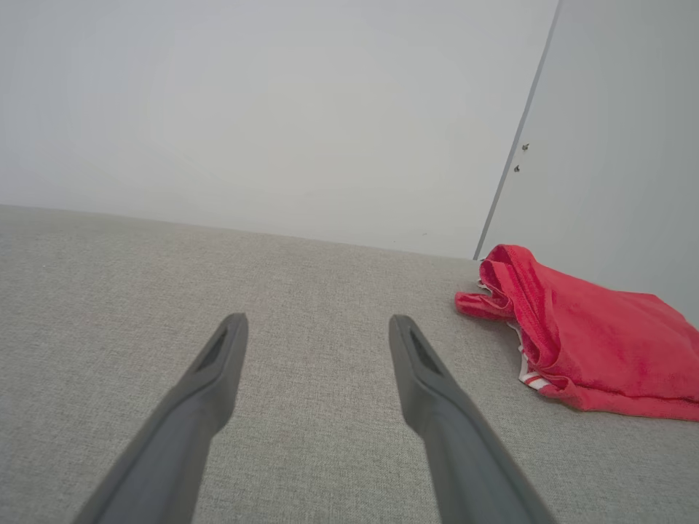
> Is point x=344, y=445 located more distant from the camera compared to point x=542, y=62?
Nope
> Give me the depth of point x=550, y=59. In millimeters, please. A rough figure will do.
581
> Compute the depth of point x=249, y=115 in camera coordinates. In millimeters, please. A rough figure will do.
585
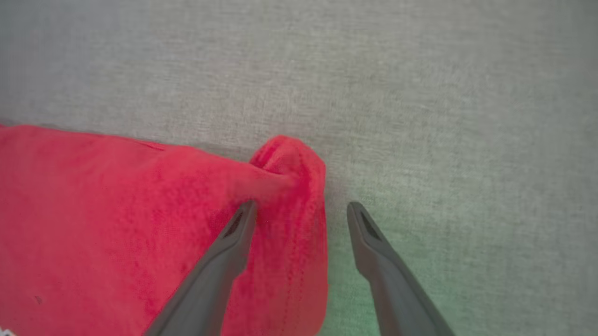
> Is point x=489, y=275 located more distant from the camera compared to point x=455, y=65?
Nope
> Give me the depth of point x=508, y=214. In millimeters, please. A rough figure will do.
109
> Compute the depth of point x=186, y=257 in camera coordinates. In millimeters, please. A rough figure will do.
110
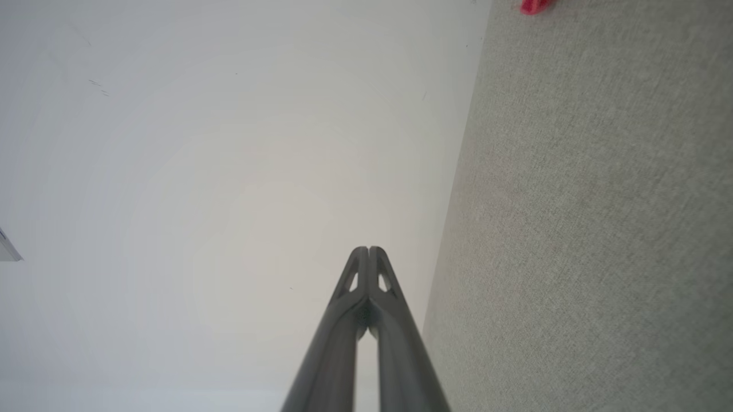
> Is point x=501, y=351 located more distant from the camera compared to point x=126, y=102?
Nope
> Give me the depth of point x=311, y=17. In millimeters, please. A rough figure will do.
453
> Compute the depth of point x=473, y=28 in camera coordinates. In millimeters, please. A rough figure will do.
486
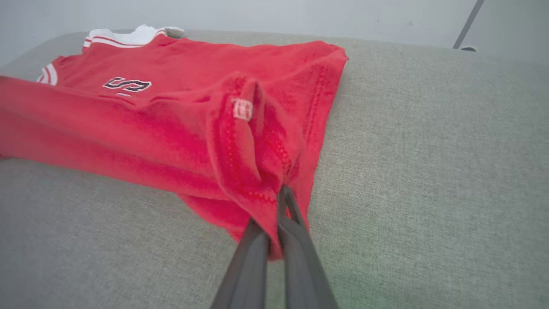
> Is point x=115, y=262 located more distant from the camera compared to point x=391, y=271?
Yep
> Give me the depth of point x=152, y=70. In millimeters, please. A rough figure will do.
260
> Compute the depth of point x=377, y=11 in camera coordinates. In millimeters, please. A rough figure will do.
436
